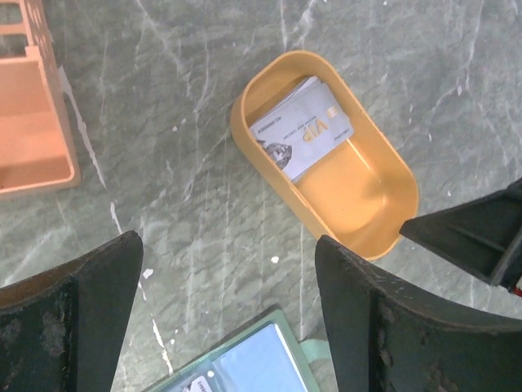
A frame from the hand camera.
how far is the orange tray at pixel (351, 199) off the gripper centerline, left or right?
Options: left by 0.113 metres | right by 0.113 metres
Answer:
right by 0.113 metres
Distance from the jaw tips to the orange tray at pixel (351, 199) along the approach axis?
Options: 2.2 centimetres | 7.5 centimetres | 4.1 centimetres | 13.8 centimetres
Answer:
13.8 centimetres
